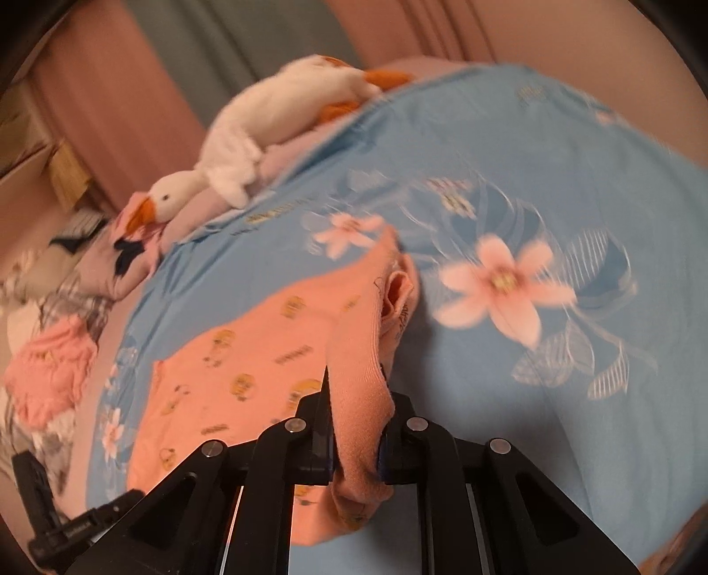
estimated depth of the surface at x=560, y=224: 193 millimeters
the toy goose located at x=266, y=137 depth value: 568 millimeters
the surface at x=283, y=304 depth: 273 millimeters
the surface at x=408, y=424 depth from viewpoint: 76 millimeters
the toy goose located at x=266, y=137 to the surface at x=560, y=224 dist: 652 millimeters
